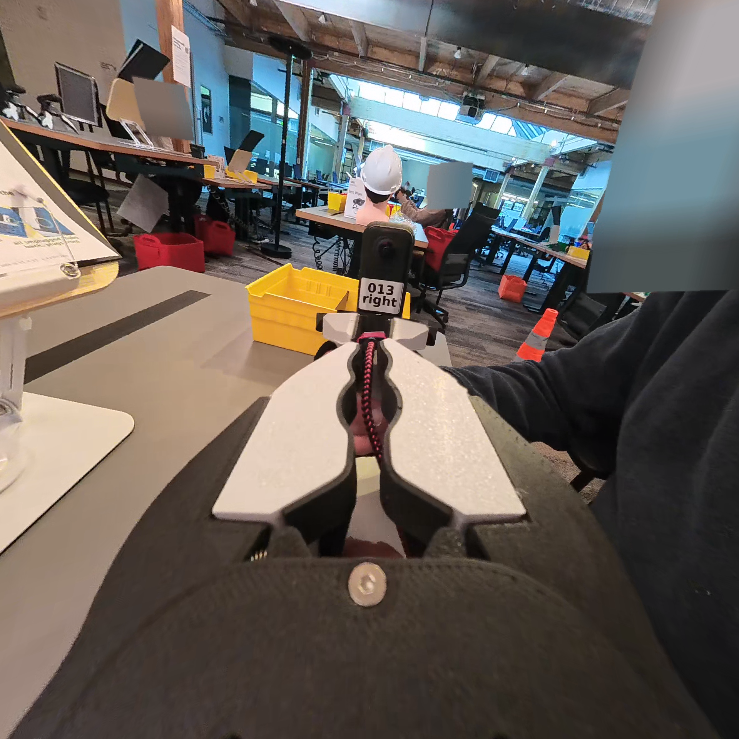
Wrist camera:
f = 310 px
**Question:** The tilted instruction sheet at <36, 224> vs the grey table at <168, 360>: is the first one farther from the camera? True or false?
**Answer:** false

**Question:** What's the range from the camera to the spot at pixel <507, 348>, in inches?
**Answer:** Depth: 110.2 inches.

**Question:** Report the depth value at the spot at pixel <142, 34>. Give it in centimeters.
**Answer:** It's 477.2 centimeters away.

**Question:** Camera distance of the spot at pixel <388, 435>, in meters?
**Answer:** The spot at pixel <388, 435> sits about 0.081 meters away.

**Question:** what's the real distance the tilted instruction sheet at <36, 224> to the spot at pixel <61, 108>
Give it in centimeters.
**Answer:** About 335.7 centimeters, straight-line.

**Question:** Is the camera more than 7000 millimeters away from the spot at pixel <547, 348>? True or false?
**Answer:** false

